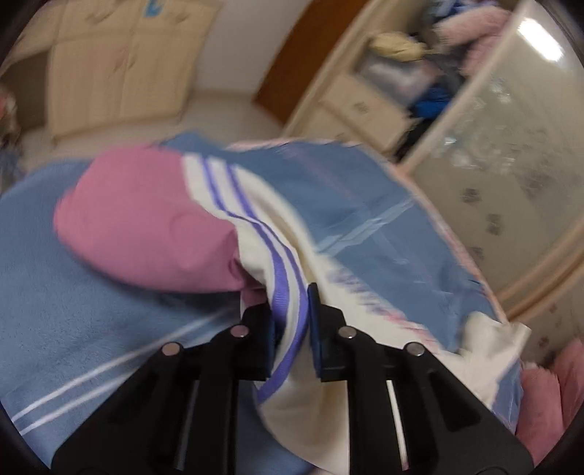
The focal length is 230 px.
Input: Tell me whether point (x=437, y=224) is closer to the camera than point (x=281, y=305).
a. Yes
b. No
Output: b
Input: What's the length of the vector from point (x=187, y=105) to point (x=108, y=314)?
a. 128.3 in
b. 501.7 in
c. 253.7 in
d. 64.9 in
Output: d
Input: Guess how far point (x=322, y=169) is from the lens.
a. 10.3 in
b. 16.6 in
c. 26.8 in
Output: b
Input: Depth estimate for point (x=187, y=105), please.
a. 33.1 in
b. 50.8 in
c. 14.0 in
d. 21.5 in
Output: b
Input: how far is it point (x=283, y=286) to point (x=281, y=305)
Output: 0.3 in
